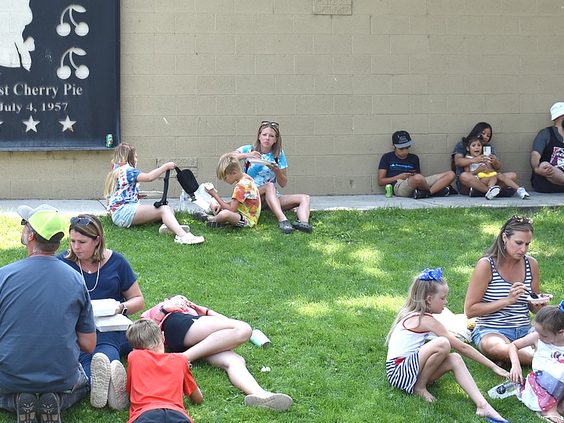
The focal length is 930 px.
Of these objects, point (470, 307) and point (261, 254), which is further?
point (261, 254)

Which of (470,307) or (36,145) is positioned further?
(36,145)

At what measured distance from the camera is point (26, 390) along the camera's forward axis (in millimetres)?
4952

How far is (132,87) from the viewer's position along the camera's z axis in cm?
1117

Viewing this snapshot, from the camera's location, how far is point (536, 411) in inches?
219

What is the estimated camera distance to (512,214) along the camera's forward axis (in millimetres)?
10448

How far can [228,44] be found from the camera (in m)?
11.4

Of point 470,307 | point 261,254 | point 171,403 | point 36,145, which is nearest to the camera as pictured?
point 171,403

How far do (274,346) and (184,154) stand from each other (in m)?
5.35

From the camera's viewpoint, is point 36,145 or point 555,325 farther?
point 36,145

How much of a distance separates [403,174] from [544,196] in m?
1.78

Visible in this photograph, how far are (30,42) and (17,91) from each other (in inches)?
23.8

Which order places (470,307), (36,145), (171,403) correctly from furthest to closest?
(36,145)
(470,307)
(171,403)

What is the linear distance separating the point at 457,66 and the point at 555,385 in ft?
23.3

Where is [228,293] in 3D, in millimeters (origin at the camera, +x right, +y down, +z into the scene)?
(-433, 660, 7442)

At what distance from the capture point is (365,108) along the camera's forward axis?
1181 centimetres

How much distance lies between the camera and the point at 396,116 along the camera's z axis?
11.9m

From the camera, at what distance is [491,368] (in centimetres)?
608

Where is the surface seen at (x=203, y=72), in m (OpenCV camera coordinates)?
(-0.96, -1.71, 11.34)

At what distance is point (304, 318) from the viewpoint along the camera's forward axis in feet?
22.8

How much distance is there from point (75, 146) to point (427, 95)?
451cm

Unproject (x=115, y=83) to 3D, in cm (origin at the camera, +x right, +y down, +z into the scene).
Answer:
(-201, -154, 1105)

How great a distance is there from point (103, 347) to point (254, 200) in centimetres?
425
